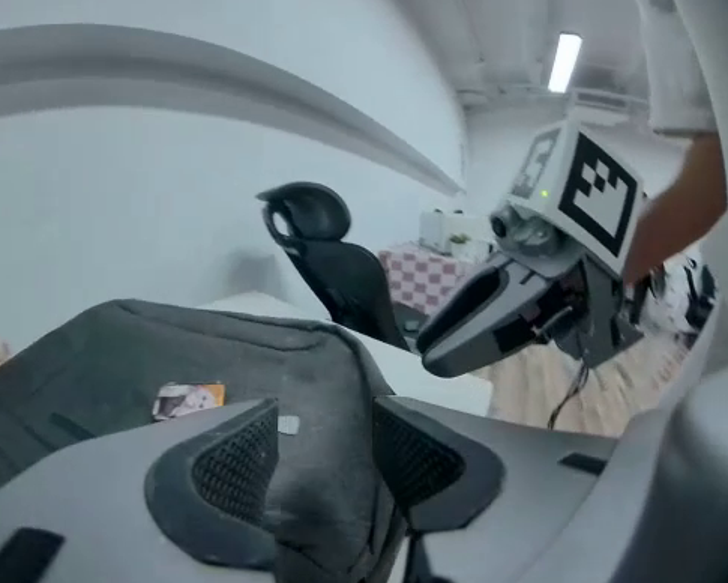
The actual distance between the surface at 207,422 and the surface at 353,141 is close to 1426 mm.
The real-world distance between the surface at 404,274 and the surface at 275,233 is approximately 1101 mm.
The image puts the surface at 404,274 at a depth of 1523 mm.
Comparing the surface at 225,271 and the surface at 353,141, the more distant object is the surface at 353,141.
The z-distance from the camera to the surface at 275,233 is 542 mm.
